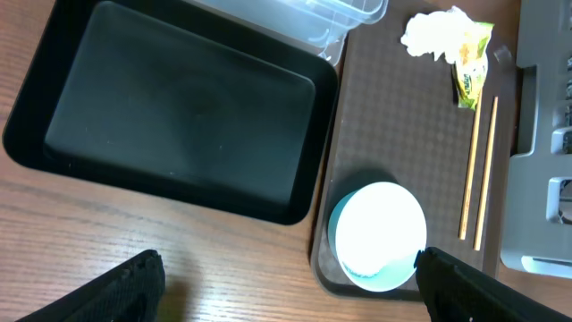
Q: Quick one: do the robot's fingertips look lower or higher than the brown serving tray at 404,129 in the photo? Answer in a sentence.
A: The robot's fingertips are lower in the photo.
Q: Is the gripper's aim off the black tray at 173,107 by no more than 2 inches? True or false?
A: False.
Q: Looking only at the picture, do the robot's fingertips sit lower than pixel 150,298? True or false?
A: False.
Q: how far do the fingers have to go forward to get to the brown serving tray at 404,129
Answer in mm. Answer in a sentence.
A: Looking down the gripper's axis, the fingertips are behind the brown serving tray at 404,129 by 305 millimetres.
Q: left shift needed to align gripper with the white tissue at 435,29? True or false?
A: False.
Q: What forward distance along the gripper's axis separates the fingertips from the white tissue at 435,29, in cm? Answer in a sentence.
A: Along where the gripper points, the separation between its tips and the white tissue at 435,29 is 35.9 centimetres.
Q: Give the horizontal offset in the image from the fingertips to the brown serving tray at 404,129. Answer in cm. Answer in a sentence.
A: Compared with the fingertips, the brown serving tray at 404,129 sits off to the side by 15.9 centimetres to the right.
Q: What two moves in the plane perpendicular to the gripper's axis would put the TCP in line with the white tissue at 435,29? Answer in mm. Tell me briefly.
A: Shift 200 millimetres to the right and 60 millimetres up.
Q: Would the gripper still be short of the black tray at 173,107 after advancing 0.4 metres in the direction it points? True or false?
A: False.
